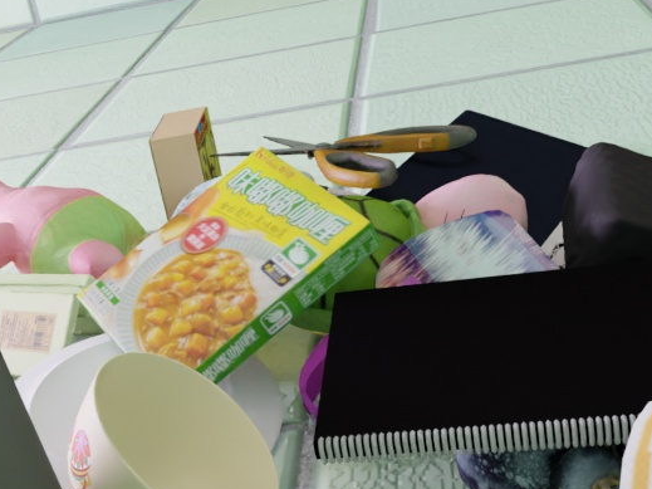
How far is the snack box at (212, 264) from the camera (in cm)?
75.2
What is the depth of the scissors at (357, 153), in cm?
94.1
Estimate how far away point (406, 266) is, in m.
0.68
